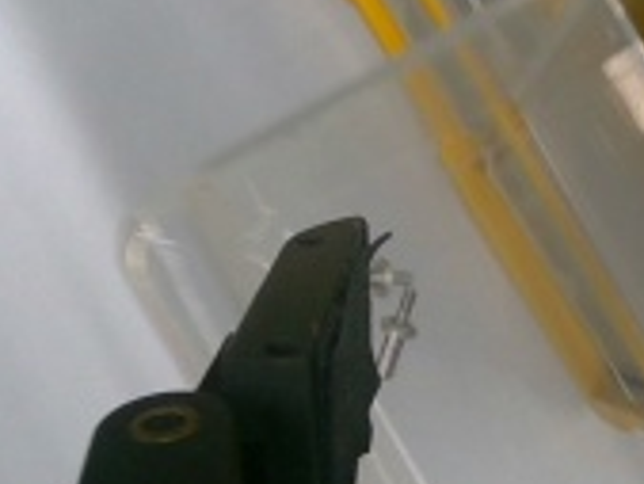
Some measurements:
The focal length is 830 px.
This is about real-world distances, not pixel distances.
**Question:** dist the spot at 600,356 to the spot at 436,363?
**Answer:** Around 8 centimetres.

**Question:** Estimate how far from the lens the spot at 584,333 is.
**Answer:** That's 39 centimetres.

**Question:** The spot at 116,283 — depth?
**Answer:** The depth is 42 centimetres.

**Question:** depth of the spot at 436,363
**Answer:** 41 centimetres from the camera.

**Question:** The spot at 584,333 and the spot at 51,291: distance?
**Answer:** approx 26 centimetres

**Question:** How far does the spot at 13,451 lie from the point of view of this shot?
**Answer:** Approximately 41 centimetres.

